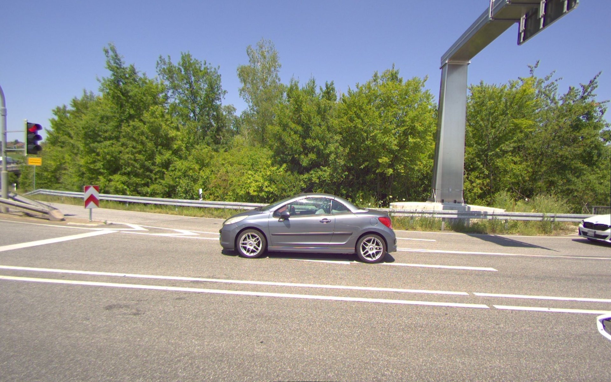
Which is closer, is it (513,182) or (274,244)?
(274,244)

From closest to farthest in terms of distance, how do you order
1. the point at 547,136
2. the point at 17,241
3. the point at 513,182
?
the point at 17,241
the point at 547,136
the point at 513,182

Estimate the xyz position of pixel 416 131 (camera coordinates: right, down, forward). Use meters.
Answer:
(6.29, -3.44, 18.22)

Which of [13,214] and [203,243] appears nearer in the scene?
[203,243]

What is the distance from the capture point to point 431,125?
16.3 meters

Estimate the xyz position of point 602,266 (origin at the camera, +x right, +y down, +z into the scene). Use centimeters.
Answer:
(659, 157, 701)

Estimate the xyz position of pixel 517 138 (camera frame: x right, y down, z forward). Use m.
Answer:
(13.68, -3.43, 20.42)

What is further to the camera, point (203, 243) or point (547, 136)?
point (547, 136)

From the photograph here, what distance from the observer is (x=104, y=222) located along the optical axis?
35.6 ft

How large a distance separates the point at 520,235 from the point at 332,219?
989 centimetres

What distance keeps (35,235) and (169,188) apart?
35.3 ft

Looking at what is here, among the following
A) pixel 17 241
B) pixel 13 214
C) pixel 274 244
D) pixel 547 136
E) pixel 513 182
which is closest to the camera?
pixel 274 244

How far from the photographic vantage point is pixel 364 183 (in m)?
19.2

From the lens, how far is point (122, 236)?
28.7ft

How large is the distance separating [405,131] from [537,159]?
9.38m

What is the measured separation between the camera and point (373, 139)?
18.2m

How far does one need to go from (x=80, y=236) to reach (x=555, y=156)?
86.2 ft

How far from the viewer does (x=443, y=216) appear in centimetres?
1492

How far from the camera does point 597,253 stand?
864 centimetres

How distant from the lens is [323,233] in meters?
6.58

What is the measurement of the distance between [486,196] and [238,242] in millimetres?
17682

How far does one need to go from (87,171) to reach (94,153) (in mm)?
1259

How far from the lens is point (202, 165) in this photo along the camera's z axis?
2032 centimetres
